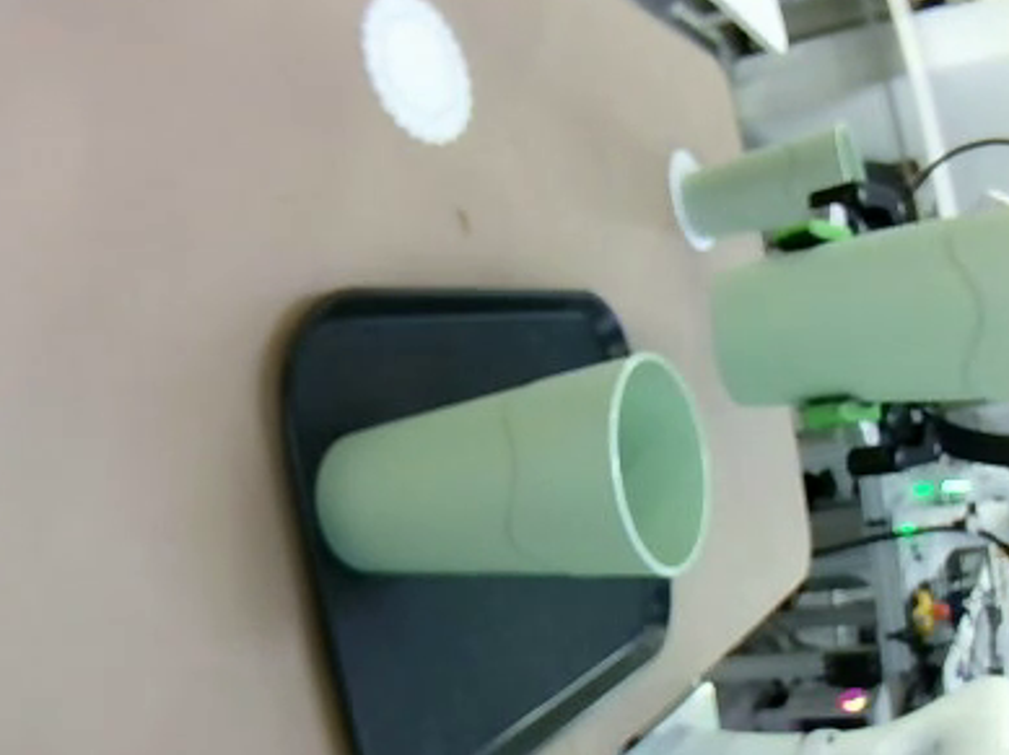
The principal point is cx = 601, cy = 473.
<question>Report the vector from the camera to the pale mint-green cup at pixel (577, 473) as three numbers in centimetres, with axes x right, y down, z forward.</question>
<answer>(-0.8, 0.0, 33.2)</answer>
